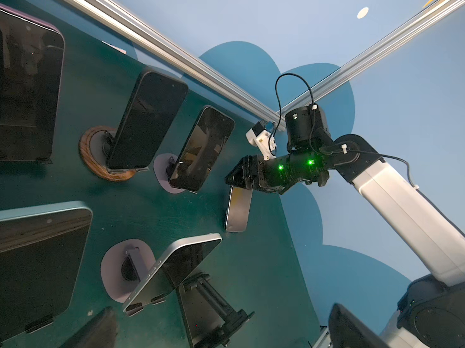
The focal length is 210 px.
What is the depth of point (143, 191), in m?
0.377
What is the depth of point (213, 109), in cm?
33.1
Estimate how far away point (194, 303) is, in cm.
37.5
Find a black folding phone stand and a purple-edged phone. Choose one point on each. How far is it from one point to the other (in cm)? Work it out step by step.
Black folding phone stand: at (201, 328), depth ≈ 37.0 cm
Purple-edged phone: at (7, 47), depth ≈ 18.2 cm
Offset in the image plane ≈ 36.8 cm
Depth offset = 37.0 − 18.2 = 18.8 cm
Total distance = √(offset in the image plane² + depth offset²) = √(36.8² + 18.8²) = 41.3 cm
